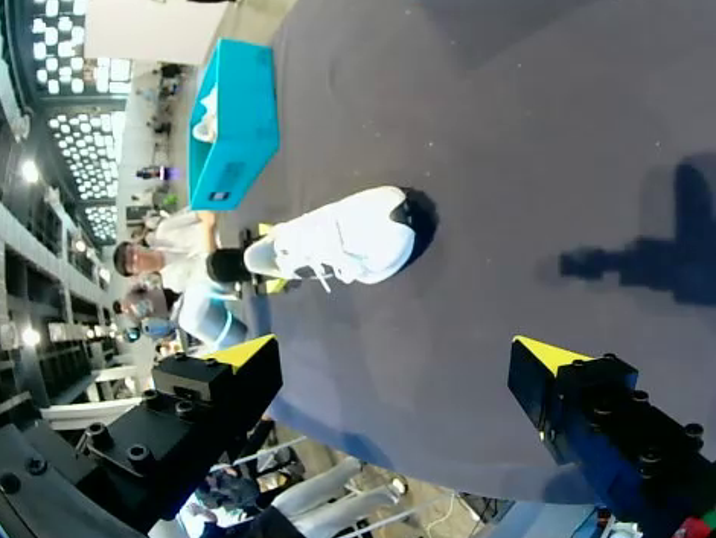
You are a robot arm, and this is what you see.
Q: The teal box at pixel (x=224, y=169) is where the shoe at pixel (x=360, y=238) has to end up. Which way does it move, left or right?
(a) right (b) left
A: b
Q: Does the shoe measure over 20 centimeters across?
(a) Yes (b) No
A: b
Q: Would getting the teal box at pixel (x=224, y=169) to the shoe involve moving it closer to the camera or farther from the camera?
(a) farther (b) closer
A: b
